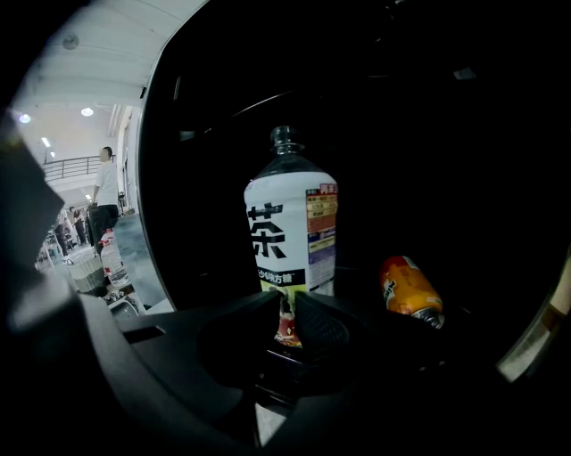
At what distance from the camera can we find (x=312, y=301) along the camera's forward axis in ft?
0.277

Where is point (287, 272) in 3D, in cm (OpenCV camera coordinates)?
(0.2, 3.9, 10.4)

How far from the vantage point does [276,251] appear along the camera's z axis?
0.103m

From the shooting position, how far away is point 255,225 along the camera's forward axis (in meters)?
0.106

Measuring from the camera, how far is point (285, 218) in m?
0.100

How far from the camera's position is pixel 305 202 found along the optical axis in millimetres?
99

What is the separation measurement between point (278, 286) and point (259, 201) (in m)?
0.070

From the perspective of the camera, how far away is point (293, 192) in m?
0.096

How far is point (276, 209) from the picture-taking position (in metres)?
0.099

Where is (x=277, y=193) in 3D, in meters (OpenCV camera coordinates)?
(-0.006, -0.023, 0.097)

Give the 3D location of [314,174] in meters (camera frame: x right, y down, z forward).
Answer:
(0.023, -0.039, 0.099)

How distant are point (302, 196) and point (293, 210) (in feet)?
0.041

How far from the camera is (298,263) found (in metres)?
0.104

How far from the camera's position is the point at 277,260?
10.3cm

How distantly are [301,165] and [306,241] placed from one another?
6.1cm
